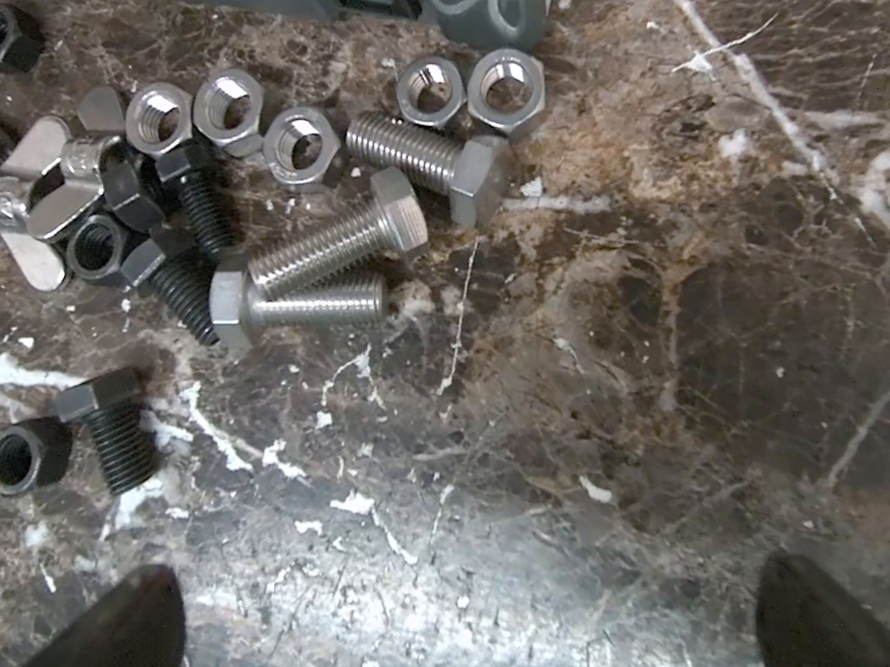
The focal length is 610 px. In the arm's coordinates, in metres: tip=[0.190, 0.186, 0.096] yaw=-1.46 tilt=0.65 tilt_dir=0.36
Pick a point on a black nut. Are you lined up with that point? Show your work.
Black nut: at (5, 39)
Going straight down, the gripper lands at: (523, 479)
Offset right in the image ~ -0.180 m
Offset up in the image ~ 0.138 m
Image right, in the arm's axes = (cos(yaw), sin(yaw)) = (cos(-1.46), sin(-1.46)) = (0.111, -0.994)
Image up, in the arm's axes = (-sin(yaw), cos(yaw)) = (0.994, 0.111)
Move = offset right * image right + offset up * image up = -0.180 * (0.111, -0.994) + 0.138 * (0.994, 0.111) = (0.117, 0.194) m
Goal = tip + move = (0.190, 0.186) + (0.117, 0.194) = (0.307, 0.380) m
Length of the move = sqrt(0.117**2 + 0.194**2) = 0.227 m
Lined up (within 0.02 m)? 0.227 >= 0.02, so no
